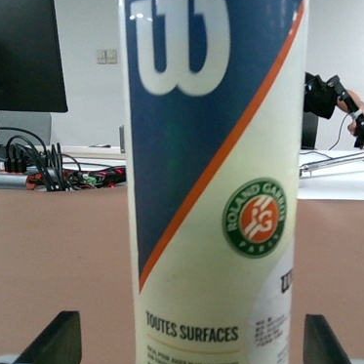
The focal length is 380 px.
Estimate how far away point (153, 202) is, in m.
0.136
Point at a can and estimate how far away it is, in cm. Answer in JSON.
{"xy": [215, 199], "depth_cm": 13.1}
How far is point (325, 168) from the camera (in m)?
0.923
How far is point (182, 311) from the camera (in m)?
0.142
